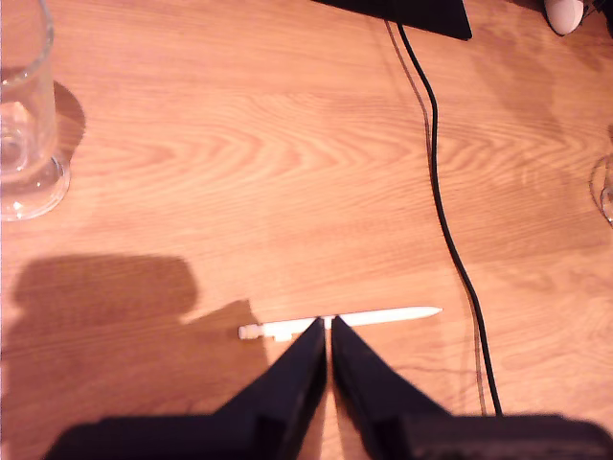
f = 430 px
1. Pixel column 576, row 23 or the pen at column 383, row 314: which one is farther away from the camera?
Pixel column 576, row 23
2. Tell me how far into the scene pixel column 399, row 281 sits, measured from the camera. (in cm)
31.4 cm
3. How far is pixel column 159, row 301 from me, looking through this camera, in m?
0.244 m
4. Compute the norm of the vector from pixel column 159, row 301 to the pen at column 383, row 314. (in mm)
144 mm
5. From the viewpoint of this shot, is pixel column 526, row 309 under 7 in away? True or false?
False
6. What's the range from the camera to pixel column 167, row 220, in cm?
26.3 cm
